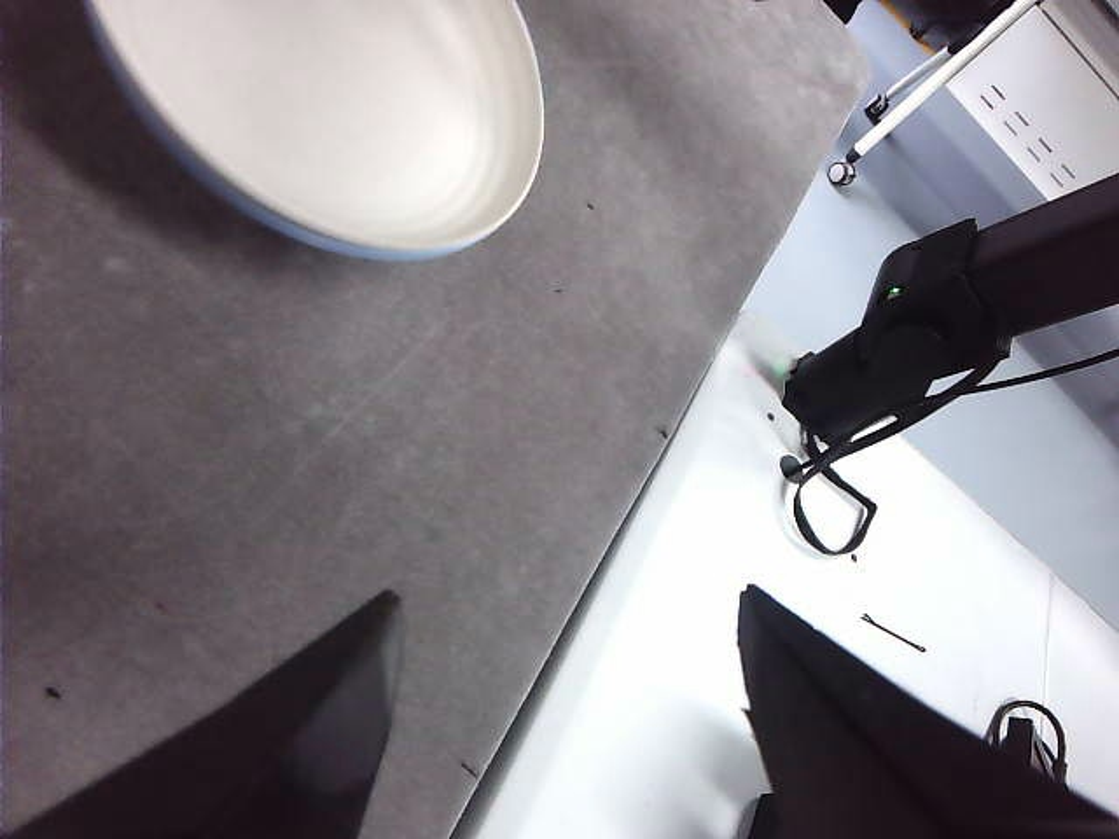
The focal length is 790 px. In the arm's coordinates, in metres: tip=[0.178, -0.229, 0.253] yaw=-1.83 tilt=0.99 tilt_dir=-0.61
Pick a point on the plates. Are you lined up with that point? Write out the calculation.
Plates: pixel (334, 105)
Spot straight below the gripper: (294, 785)
Gap right in the image ~ -0.043 m, ignoring height (the point only appears right of the landing spot because of the viewpoint)
Gap up in the image ~ 0.305 m
Image right, in the arm's axes = (cos(yaw), sin(yaw)) = (cos(-1.83), sin(-1.83)) = (-0.256, -0.967)
Image up, in the arm's axes = (-sin(yaw), cos(yaw)) = (0.967, -0.256)
Move = gap right * image right + gap up * image up = -0.043 * (-0.256, -0.967) + 0.305 * (0.967, -0.256) = (0.306, -0.036) m
Target = tip + move = (0.178, -0.229) + (0.306, -0.036) = (0.484, -0.265) m
Length of the move = sqrt(0.306**2 + (-0.036)**2) = 0.308 m
Lined up (within 0.02 m)? 0.308 >= 0.02, so no
